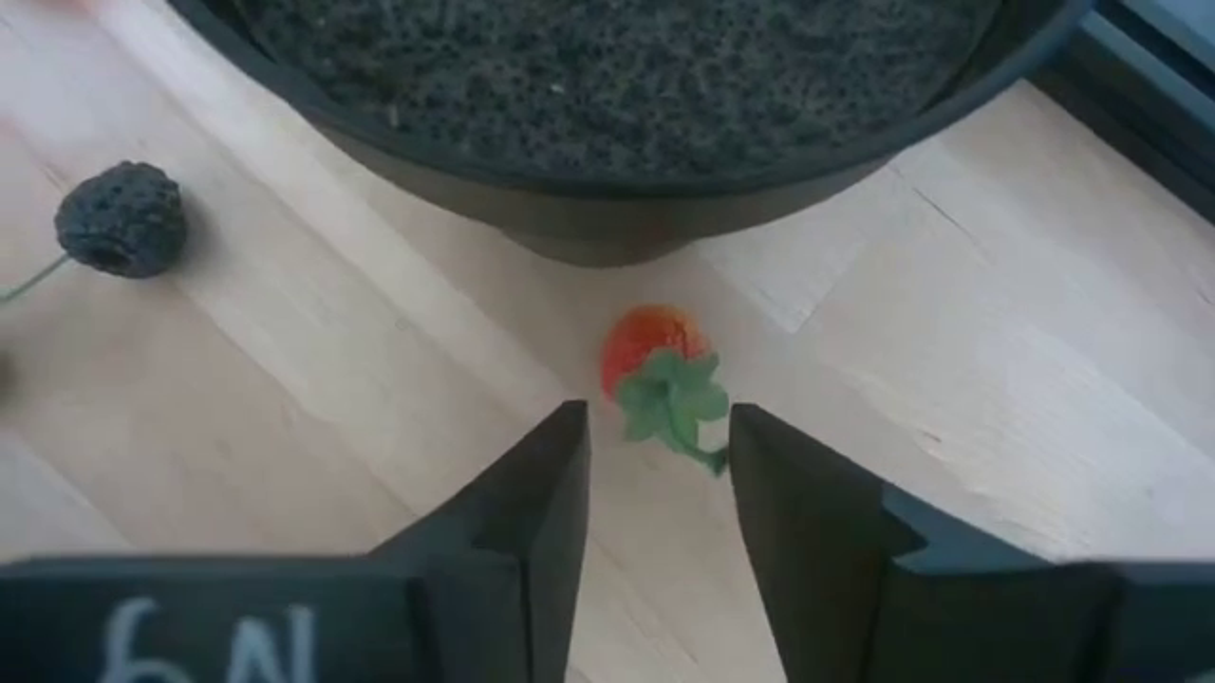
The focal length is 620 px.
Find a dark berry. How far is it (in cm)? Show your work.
Position in the image: (120, 219)
Edges: (109, 169), (132, 278)
Apparent span = sqrt((132 - 109)**2 + (278 - 169)**2) = 111 px
Real span ~ 2.5 cm
Distance = focal length * real span / apparent span = 620 * 2.5 / 111 = 14.0 cm
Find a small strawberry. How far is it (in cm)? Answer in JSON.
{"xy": [659, 359], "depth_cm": 13.2}
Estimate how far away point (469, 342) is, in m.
0.153
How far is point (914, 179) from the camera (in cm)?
16.3
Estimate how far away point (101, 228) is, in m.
0.136
